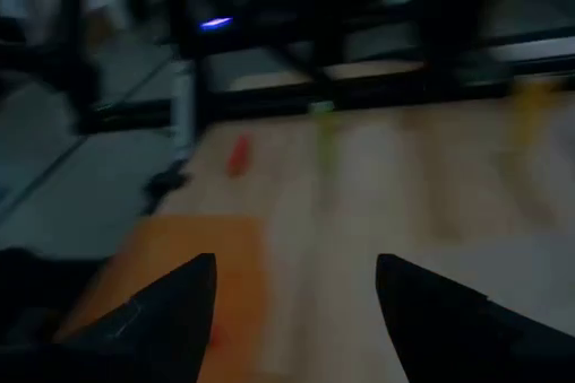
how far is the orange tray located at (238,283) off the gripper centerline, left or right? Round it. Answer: 3 cm left
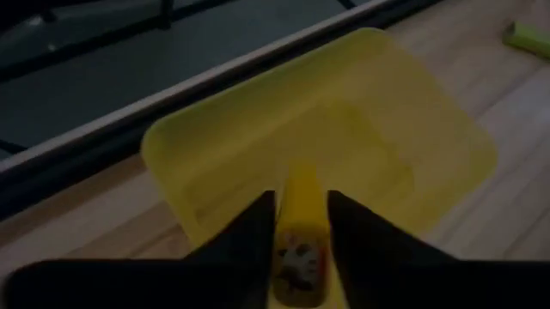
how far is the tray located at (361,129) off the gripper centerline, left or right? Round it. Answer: 6 cm right
